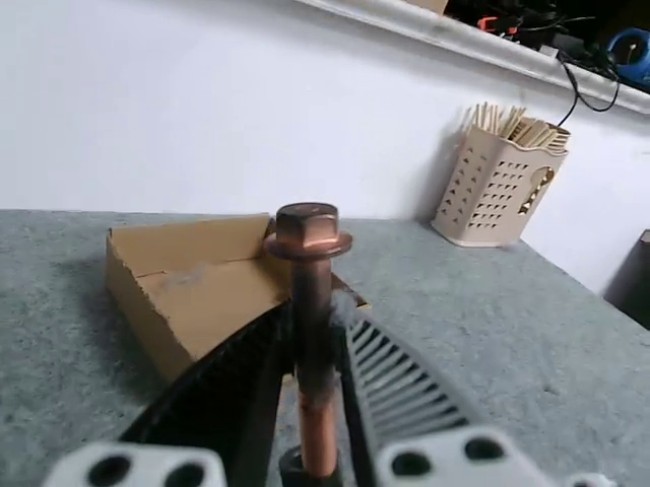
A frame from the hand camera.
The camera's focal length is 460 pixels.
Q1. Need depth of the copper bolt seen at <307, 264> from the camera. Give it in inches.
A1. 4.6 in

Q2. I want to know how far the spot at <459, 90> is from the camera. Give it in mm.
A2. 626 mm

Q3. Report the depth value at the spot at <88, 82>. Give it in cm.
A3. 41.8 cm

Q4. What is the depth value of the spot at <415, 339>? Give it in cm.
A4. 44.4 cm

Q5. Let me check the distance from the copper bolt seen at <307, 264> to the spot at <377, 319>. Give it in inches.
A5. 13.7 in

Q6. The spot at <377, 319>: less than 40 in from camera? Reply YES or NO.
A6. YES

